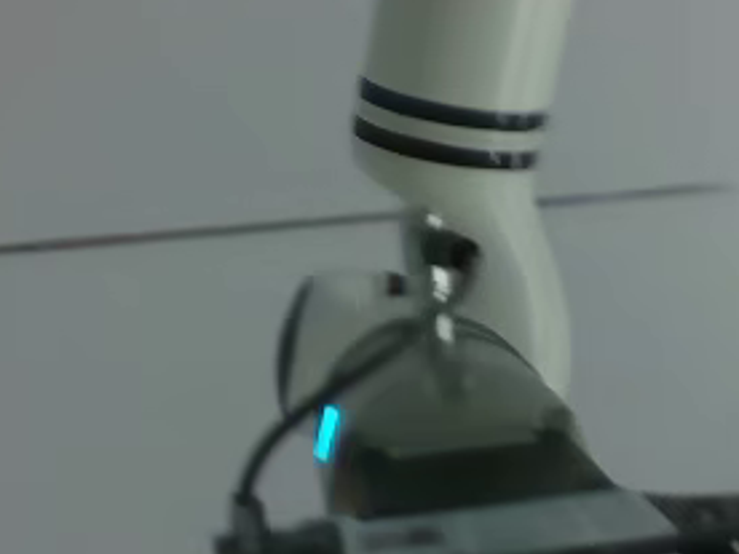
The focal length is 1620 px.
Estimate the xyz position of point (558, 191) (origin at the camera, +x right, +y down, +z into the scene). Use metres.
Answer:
(0.098, -0.045, 0.839)

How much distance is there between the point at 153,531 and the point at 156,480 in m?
0.027

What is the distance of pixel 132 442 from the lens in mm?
825

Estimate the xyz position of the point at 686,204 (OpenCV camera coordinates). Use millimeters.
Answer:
(168, -38, 856)

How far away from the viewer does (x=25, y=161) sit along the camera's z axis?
0.788 meters

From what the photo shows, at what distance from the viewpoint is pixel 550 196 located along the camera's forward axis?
84.0 cm

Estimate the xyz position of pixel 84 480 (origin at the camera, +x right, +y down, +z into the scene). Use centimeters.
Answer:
(-14.4, 10.3, 82.5)

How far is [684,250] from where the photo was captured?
0.860 m

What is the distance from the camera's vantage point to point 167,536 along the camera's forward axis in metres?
0.839

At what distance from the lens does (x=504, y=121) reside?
0.435m

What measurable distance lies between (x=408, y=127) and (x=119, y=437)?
1.406 ft

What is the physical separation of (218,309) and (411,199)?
38.5cm

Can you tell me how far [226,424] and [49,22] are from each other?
21.7 centimetres

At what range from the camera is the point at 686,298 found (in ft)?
2.841

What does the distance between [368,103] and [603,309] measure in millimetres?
436

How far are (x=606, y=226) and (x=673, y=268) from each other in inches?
1.80

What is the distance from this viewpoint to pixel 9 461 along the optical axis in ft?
2.678

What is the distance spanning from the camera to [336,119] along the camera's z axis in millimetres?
810
